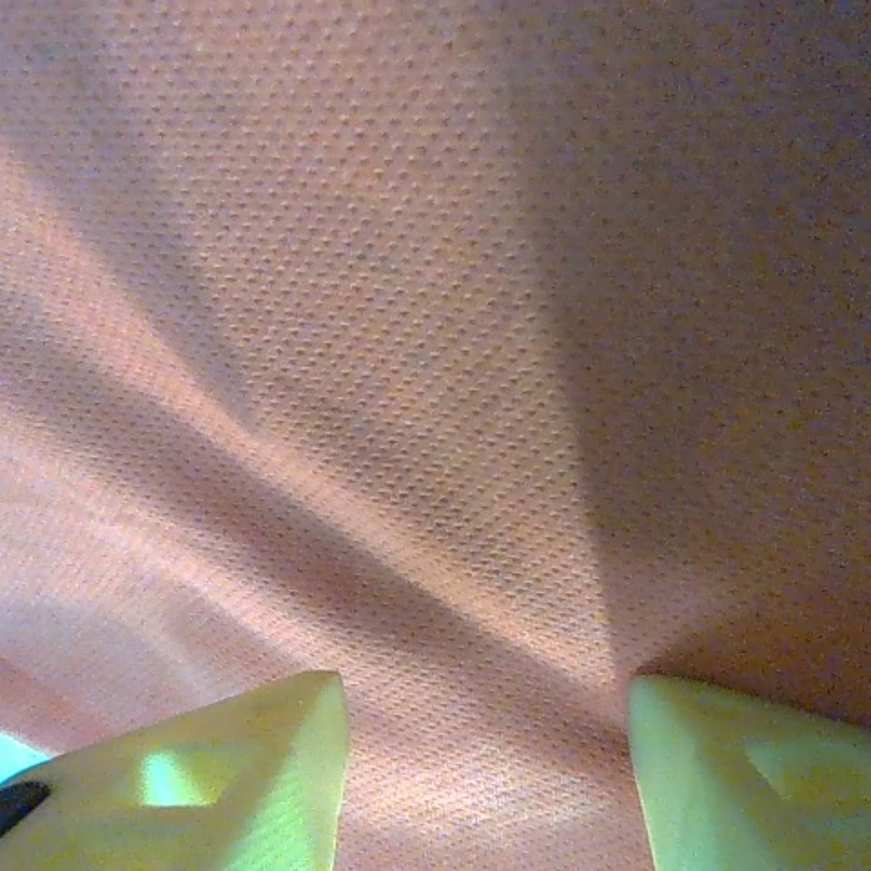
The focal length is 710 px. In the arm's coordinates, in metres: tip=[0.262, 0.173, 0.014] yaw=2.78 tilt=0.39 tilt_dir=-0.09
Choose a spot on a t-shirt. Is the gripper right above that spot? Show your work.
T-shirt: at (443, 327)
Where the gripper would land: (508, 672)
Offset right in the picture ≈ -0.006 m
Offset up in the picture ≈ 0.051 m
Picture right, in the arm's axes = (cos(yaw), sin(yaw)) = (cos(2.78), sin(2.78)) = (-0.935, 0.354)
Picture up, in the arm's axes = (-sin(yaw), cos(yaw)) = (-0.354, -0.935)
Move = offset right × picture right + offset up × picture up = -0.006 × (-0.935, 0.354) + 0.051 × (-0.354, -0.935) = (-0.012, -0.050) m
New position = tip + move = (0.262, 0.173) + (-0.012, -0.050) = (0.250, 0.123) m
Distance to move = √((-0.012)² + (-0.050)²) = 0.051 m
Lined up (within 0.02 m)? 0.051 ≥ 0.02, so no
